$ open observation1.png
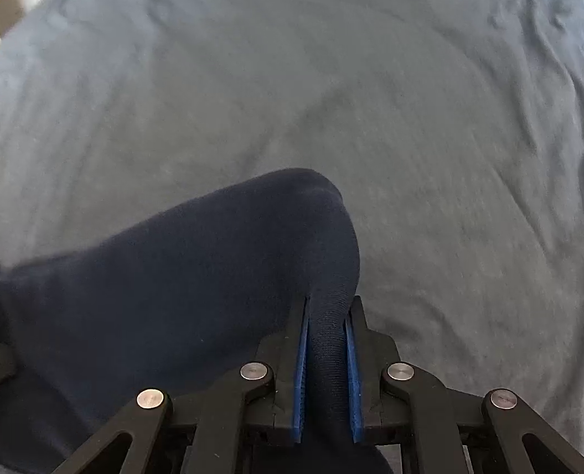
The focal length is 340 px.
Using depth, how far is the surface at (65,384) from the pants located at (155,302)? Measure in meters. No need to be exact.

approx. 0.08 m

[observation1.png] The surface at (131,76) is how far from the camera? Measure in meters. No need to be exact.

approx. 0.36 m

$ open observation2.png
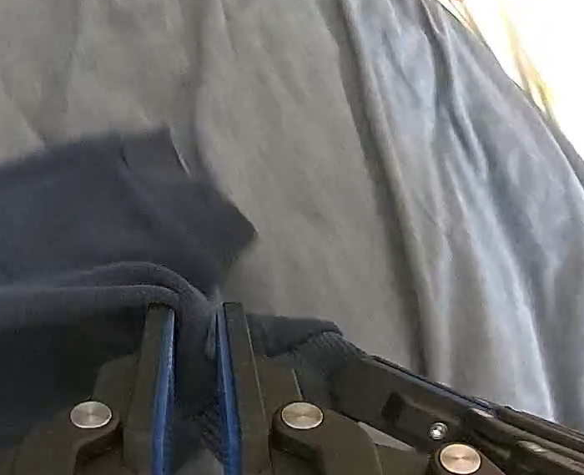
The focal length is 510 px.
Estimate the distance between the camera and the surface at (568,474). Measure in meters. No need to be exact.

approx. 0.10 m

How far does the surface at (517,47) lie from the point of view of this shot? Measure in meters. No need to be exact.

approx. 0.47 m

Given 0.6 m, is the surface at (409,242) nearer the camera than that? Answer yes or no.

yes

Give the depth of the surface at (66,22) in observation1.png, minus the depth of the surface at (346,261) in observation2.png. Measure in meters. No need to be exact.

0.27 m

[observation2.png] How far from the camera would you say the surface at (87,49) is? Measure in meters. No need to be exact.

approx. 0.26 m

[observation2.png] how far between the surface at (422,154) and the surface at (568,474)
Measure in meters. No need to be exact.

approx. 0.31 m

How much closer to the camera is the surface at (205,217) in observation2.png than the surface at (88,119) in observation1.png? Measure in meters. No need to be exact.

0.10 m

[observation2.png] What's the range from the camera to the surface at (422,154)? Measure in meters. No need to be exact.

approx. 0.39 m

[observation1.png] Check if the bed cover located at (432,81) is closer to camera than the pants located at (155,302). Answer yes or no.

no

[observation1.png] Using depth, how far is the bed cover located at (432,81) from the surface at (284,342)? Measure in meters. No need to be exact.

approx. 0.32 m

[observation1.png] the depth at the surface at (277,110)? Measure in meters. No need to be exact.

approx. 0.30 m

